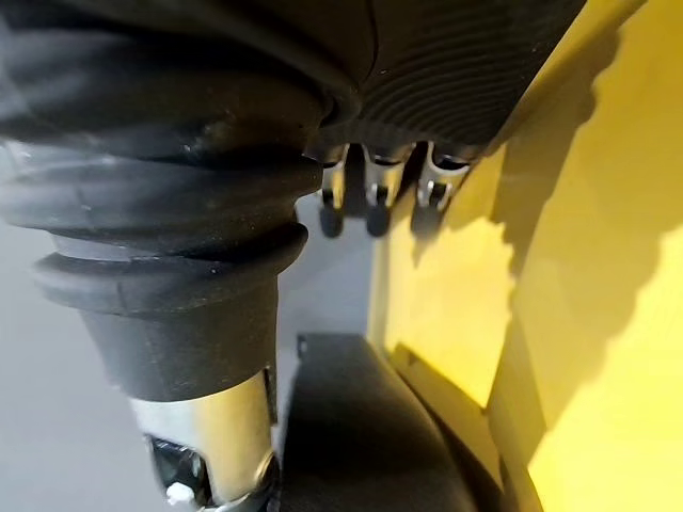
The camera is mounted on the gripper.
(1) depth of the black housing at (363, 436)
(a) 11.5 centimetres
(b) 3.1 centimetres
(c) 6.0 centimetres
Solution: (a) 11.5 centimetres
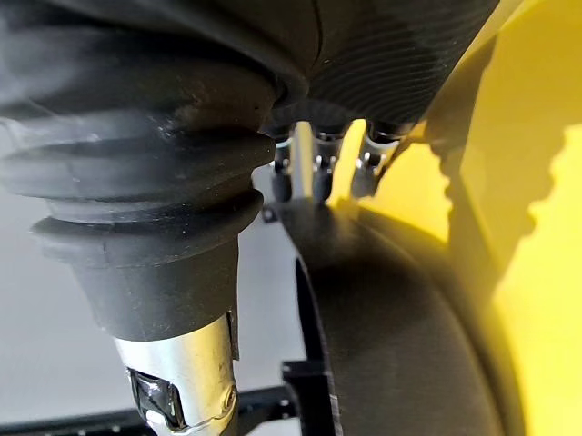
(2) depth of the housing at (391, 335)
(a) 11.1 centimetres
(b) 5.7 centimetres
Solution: (a) 11.1 centimetres
